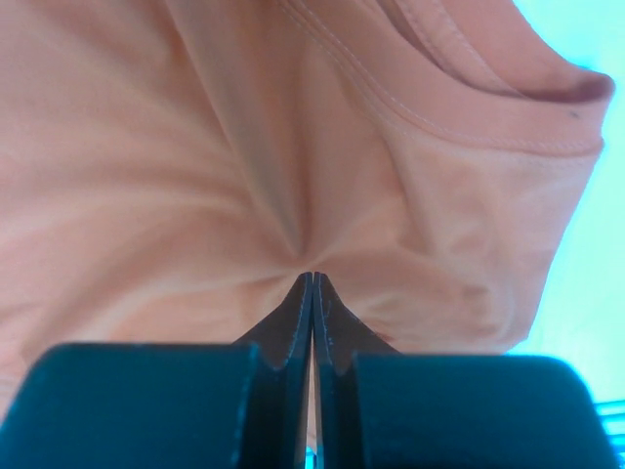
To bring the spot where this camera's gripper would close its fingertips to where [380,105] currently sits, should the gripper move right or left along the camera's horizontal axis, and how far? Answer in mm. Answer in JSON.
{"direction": "right", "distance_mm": 24}

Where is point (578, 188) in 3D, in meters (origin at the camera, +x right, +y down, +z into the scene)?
(0.104, -0.020, 0.148)

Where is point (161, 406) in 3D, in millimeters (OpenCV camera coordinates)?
(-12, 13, 30)

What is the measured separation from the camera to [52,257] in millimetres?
175

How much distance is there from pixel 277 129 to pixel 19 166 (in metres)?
0.103

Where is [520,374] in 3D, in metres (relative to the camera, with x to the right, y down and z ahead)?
(0.017, 0.011, 0.032)

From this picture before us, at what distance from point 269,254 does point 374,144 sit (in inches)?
2.60

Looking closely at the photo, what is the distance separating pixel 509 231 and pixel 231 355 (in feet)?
0.503

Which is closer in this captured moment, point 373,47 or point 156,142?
point 373,47

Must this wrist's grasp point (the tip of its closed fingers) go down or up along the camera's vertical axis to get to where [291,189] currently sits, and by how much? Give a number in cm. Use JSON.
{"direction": "up", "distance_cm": 3.8}

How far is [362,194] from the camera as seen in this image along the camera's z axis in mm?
150

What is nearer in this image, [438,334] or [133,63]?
[133,63]

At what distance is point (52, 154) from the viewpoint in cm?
14.6

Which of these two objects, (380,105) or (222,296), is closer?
(380,105)

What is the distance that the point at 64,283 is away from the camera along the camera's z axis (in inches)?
7.21

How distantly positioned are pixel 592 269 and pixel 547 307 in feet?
0.091

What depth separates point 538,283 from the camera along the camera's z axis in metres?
0.178

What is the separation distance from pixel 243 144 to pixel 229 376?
0.395 feet

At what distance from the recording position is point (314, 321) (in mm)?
95

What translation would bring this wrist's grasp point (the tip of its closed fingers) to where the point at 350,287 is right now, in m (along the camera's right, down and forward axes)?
(0.018, 0.004, 0.024)

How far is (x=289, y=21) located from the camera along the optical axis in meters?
0.120

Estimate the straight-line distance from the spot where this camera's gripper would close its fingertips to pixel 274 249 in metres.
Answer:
0.027

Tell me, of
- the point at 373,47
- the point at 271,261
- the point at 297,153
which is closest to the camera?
the point at 373,47

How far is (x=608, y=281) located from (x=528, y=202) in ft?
0.262

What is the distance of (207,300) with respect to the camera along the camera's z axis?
187 mm

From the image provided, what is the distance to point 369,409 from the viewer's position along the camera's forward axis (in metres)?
0.030

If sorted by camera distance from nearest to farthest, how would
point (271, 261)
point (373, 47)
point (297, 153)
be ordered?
point (373, 47), point (297, 153), point (271, 261)
